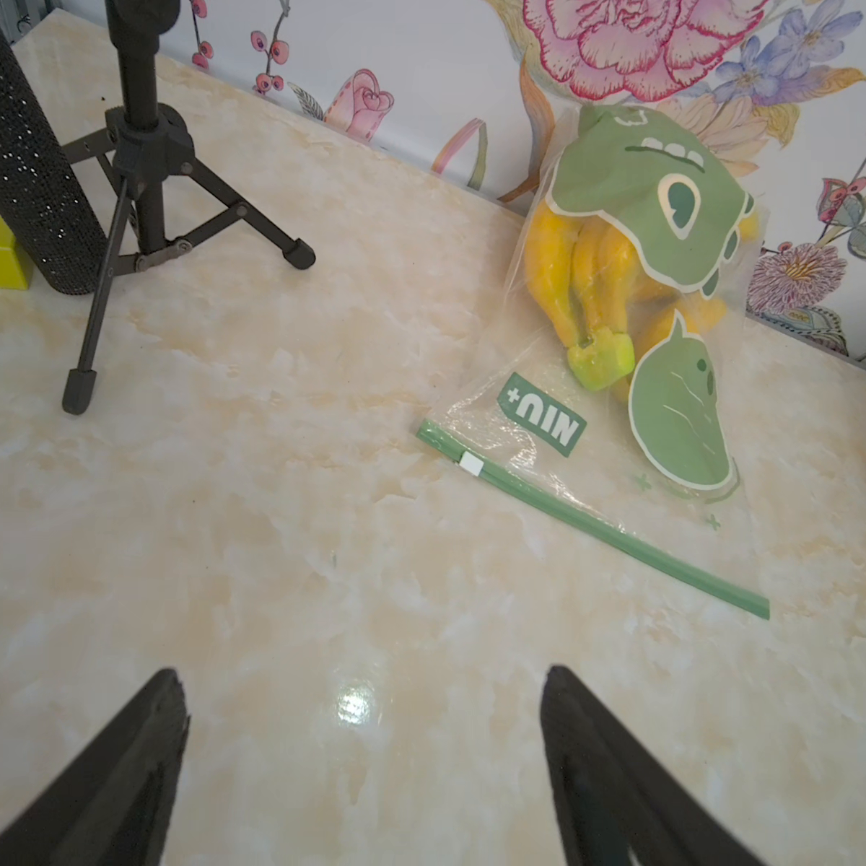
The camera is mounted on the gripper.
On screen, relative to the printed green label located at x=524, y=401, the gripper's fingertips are lower.
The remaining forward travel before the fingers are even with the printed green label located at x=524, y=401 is 21 cm.
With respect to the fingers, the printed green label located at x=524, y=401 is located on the right.
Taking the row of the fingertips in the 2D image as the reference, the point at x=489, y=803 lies below it.
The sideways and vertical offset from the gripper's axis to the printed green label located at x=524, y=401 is 10 cm to the right and 4 cm down.
